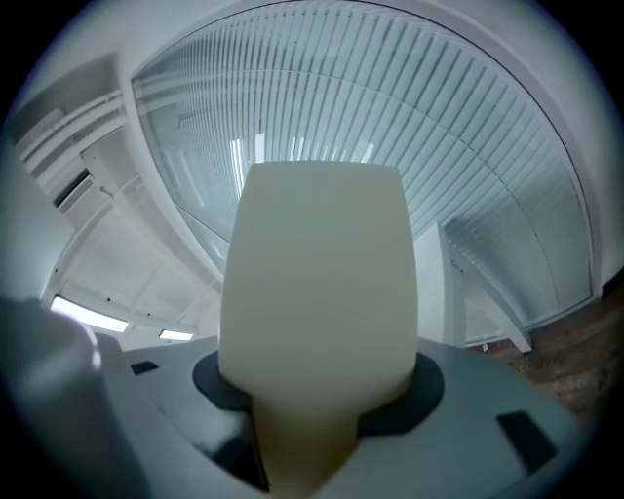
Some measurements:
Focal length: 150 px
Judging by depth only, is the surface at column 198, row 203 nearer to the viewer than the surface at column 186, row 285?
yes
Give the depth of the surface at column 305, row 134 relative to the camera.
Its depth is about 0.27 m.
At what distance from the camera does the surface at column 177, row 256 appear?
Somewhere near 2.36 m.
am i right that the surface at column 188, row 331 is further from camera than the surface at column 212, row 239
yes
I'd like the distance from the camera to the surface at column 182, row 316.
Roughly 2.95 m.
